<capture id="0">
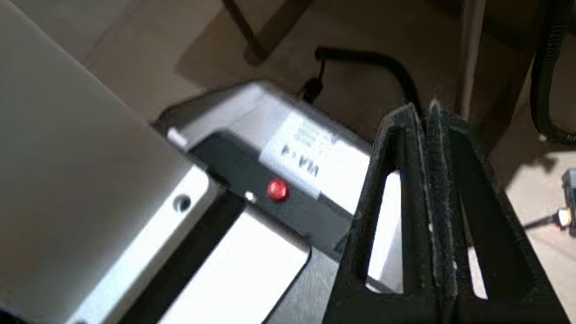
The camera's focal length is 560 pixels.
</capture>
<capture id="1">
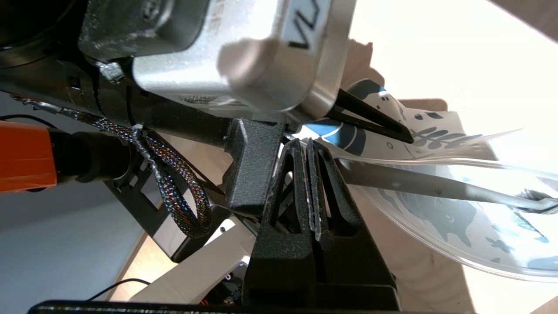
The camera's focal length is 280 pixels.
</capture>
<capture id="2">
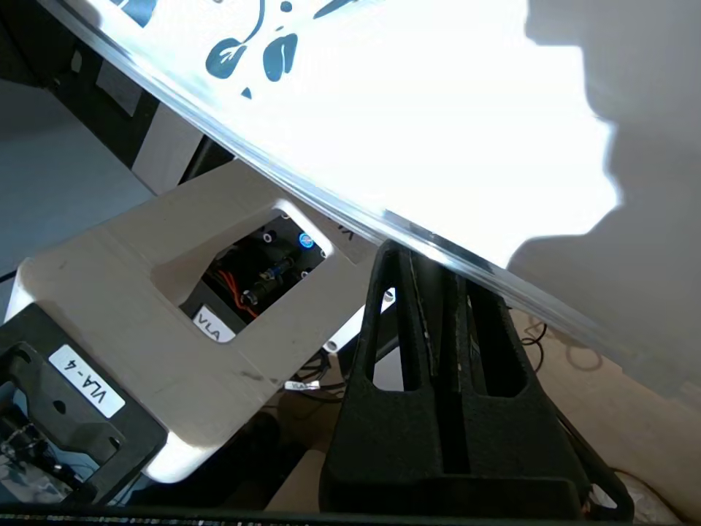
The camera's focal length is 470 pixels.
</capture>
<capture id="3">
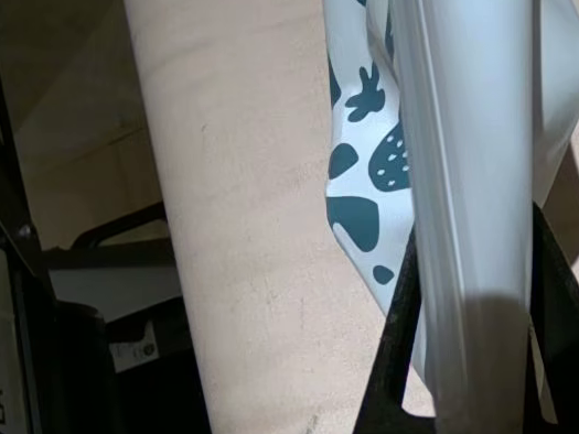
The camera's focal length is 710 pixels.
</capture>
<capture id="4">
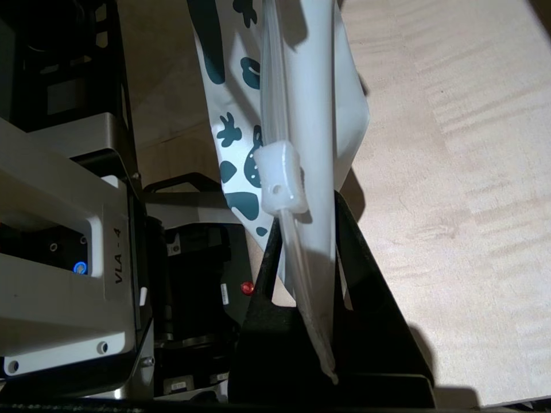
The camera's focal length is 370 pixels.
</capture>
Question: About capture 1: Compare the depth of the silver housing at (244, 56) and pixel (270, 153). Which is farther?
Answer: pixel (270, 153)

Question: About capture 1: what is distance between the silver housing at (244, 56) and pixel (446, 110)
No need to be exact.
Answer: 0.2 meters

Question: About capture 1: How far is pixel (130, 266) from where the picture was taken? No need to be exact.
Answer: 1.2 meters

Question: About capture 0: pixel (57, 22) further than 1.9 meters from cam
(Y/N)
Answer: N

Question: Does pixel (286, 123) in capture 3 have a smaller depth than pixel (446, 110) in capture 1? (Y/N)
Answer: N

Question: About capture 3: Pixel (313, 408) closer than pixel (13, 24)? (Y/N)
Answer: Y

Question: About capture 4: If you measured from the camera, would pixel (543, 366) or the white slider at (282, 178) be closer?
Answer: the white slider at (282, 178)

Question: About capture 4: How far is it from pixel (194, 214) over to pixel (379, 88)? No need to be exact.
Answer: 0.7 meters

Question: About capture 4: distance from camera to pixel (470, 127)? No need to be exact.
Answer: 0.2 meters

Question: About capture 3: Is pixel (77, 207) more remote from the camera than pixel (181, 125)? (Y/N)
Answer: Y

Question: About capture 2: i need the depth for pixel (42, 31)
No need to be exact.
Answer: 0.5 meters

